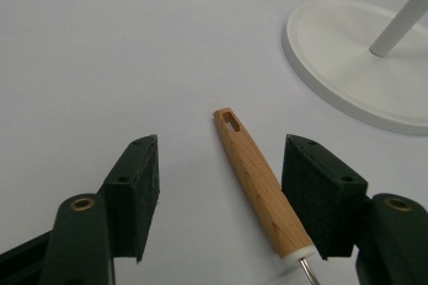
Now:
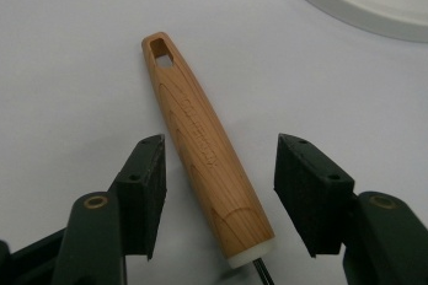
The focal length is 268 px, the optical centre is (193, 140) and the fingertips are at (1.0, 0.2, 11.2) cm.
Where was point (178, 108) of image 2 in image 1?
[246, 158]
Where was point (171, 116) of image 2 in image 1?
[241, 163]
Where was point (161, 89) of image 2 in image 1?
[232, 145]
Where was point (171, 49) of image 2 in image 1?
[237, 120]
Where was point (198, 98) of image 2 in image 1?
[258, 154]
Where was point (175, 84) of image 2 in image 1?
[242, 142]
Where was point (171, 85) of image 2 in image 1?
[240, 143]
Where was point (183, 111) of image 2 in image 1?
[250, 160]
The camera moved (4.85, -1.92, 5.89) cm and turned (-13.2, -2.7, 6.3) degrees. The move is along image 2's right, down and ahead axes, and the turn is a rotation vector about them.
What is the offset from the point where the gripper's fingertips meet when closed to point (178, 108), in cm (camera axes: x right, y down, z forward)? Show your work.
Same point in image 1: (246, 158)
Lens distortion: small
Without the rotation = (246, 158) rotated by (13.2, 2.7, -6.3) degrees = (258, 89)
Parallax in x = 258 − 178 = 80 px
Pixels from centre = 258 − 193 = 65 px
Depth = (focal length × move right − pixels from centre × move ahead) ÷ parallax = (268 × 4.85 − 65 × 5.89) ÷ 80 = (1299.8 − 382.85) ÷ 80 = 916.95 ÷ 80 = 11.5 cm
Right of the camera = (x − centre x) × depth ÷ focal length = (178 − 193) × 11.5 ÷ 268 = -0.6 cm
Down from the camera = (y − centre y) × depth ÷ focal length = (108 − 140) × 11.5 ÷ 268 = -1.4 cm
Offset = (right, down, depth) − fingertips = (-0.6, -1.4, 11.5) − (1.0, 0.2, 11.2) = (-1.6, -1.6, 0.3) cm
Between the fingers? maybe
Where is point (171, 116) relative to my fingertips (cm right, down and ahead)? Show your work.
Same point in image 1: (241, 163)
Lens distortion: small
Without the rotation = (241, 163) rotated by (13.2, 2.7, -6.3) degrees = (254, 95)
Parallax in x = 254 − 171 = 83 px
Pixels from centre = 254 − 193 = 61 px
Depth = (focal length × move right − pixels from centre × move ahead) ÷ parallax = (268 × 4.85 − 61 × 5.89) ÷ 83 = (1299.8 − 359.29) ÷ 83 = 940.51 ÷ 83 = 11.3 cm
Right of the camera = (x − centre x) × depth ÷ focal length = (171 − 193) × 11.3 ÷ 268 = -0.9 cm
Down from the camera = (y − centre y) × depth ÷ focal length = (116 − 140) × 11.3 ÷ 268 = -1.0 cm
Offset = (right, down, depth) − fingertips = (-0.9, -1.0, 11.3) − (1.0, 0.2, 11.2) = (-1.9, -1.2, 0.1) cm
Between the fingers? maybe
